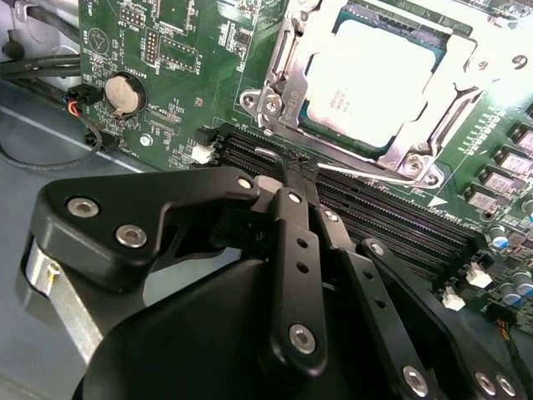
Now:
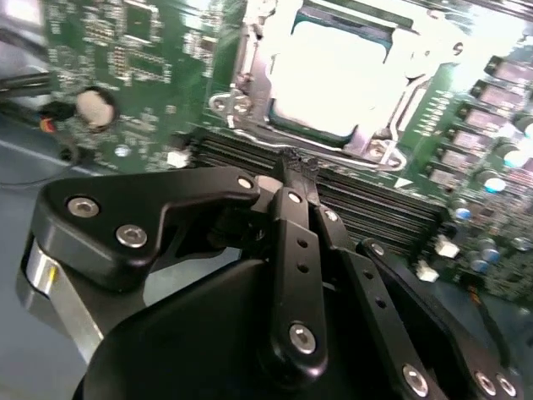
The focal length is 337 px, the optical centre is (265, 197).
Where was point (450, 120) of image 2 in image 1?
[500, 140]
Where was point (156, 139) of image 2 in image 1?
[181, 132]
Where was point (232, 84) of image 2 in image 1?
[265, 82]
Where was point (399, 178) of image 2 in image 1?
[434, 197]
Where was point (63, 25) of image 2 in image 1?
[98, 7]
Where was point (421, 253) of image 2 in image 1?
[449, 279]
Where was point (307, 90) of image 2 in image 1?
[345, 95]
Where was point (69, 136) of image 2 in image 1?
[95, 121]
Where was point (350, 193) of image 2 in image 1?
[378, 207]
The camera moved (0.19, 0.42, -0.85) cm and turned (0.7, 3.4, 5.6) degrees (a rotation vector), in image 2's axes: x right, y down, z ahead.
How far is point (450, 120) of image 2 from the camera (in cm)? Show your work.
Same point in image 1: (500, 140)
Lens distortion: small
With the camera's turn undone = (500, 140) rotated by (-0.7, -3.4, -5.6) degrees = (465, 125)
Parallax in x = 465 - 450 = 15 px
Pixels from centre = 465 - 265 = 200 px
Depth = (focal length × move right - pixels from centre × move ahead) / parallax = (337 × 0.19 - 200 × (-0.85)) / 15 = (64.03 - (-170)) / 15 = 234.03 / 15 = 15.6 cm
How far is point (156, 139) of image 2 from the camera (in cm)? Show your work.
Same point in image 1: (181, 132)
Lens distortion: small
With the camera's turn undone = (181, 132) rotated by (-0.7, -3.4, -5.6) degrees = (154, 145)
Parallax in y = 145 - 139 = 6 px, too small to triangulate
Depth ≈ 19.0 cm
